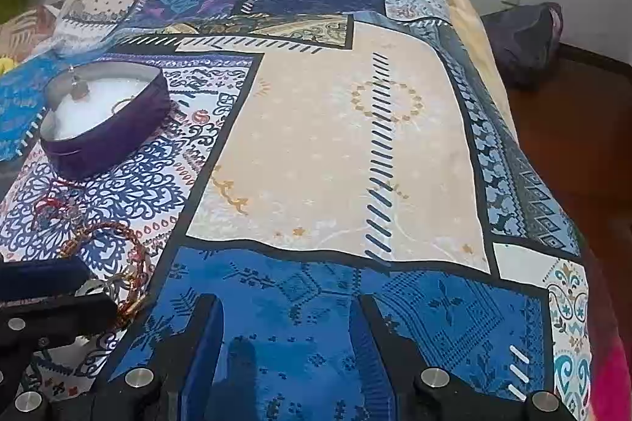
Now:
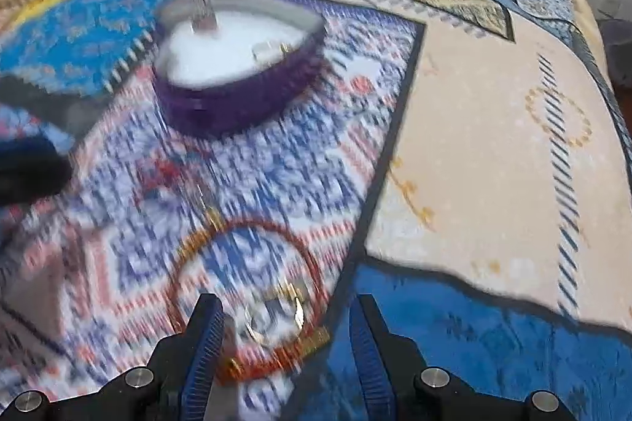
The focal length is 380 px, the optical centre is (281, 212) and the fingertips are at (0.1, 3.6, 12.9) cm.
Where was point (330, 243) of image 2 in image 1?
[158, 234]
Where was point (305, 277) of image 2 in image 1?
[138, 258]
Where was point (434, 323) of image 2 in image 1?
[231, 276]
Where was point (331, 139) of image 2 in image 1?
[169, 161]
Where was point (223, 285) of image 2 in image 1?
[85, 273]
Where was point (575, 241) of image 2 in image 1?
[388, 198]
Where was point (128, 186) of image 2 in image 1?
[30, 220]
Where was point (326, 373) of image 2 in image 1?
[149, 321]
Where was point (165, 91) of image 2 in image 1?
[52, 149]
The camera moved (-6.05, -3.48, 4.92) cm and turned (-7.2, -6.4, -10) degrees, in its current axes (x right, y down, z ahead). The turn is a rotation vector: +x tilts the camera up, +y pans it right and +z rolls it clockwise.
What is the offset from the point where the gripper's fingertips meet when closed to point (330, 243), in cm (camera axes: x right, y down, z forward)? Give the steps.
In image 1: (158, 234)
Lens distortion: small
With the camera's turn undone = (158, 234) rotated by (7.2, 6.4, 10) degrees = (205, 169)
Shift in x = 205 - 330 = -125 px
Pixels from centre = 205 - 281 = -76 px
Depth = (focal length * move right - pixels from centre * move ahead) / shift = (380 * (-6.05) - (-76) * 4.92) / (-125) = (-2299 - (-373.92)) / (-125) = -1925.08 / (-125) = 15.4 cm
Right of the camera = (x - centre x) * depth / focal length = (330 - 281) * 15.4 / 380 = 2.0 cm
Down from the camera = (y - centre y) * depth / focal length = (243 - 212) * 15.4 / 380 = 1.3 cm
Offset = (right, down, depth) - fingertips = (2.0, 1.3, 15.4) - (0.1, 3.6, 12.9) = (1.9, -2.3, 2.5) cm
Would the fingertips close on that exact spot? no
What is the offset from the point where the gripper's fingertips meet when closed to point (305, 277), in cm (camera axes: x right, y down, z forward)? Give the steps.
In image 1: (138, 258)
Lens distortion: too large to triangulate
Depth by eye ≈ 13.8 cm
Right of the camera = (x - centre x) * depth / focal length = (305 - 281) * 13.8 / 380 = 0.9 cm
Down from the camera = (y - centre y) * depth / focal length = (277 - 212) * 13.8 / 380 = 2.4 cm
Offset = (right, down, depth) - fingertips = (0.9, 2.4, 13.8) - (0.1, 3.6, 12.9) = (0.8, -1.2, 0.9) cm
Would the fingertips close on that exact spot? maybe
